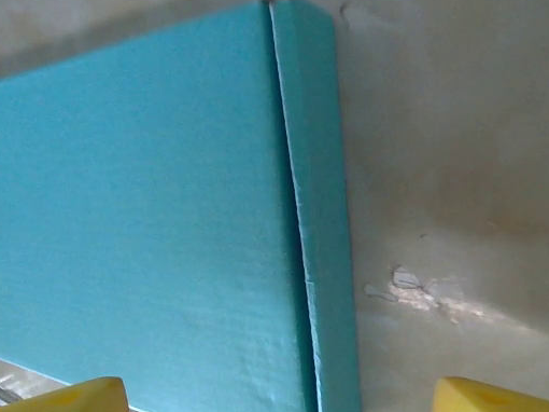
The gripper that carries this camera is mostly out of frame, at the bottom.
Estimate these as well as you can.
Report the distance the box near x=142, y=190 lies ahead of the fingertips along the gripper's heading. ~5.4cm
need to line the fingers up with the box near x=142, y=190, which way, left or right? left
